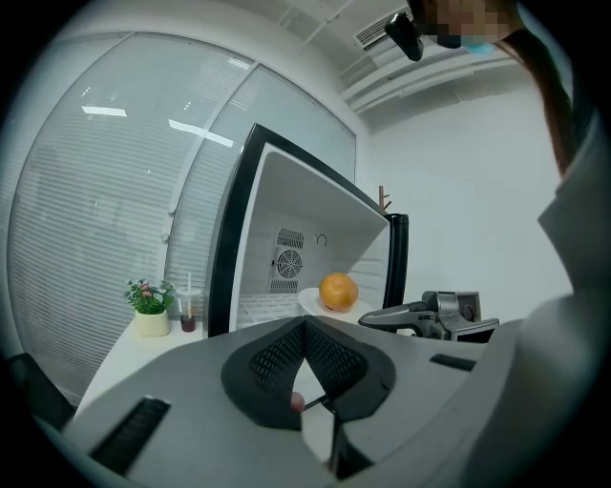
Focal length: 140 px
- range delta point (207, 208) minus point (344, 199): 24.4 cm
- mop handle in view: no
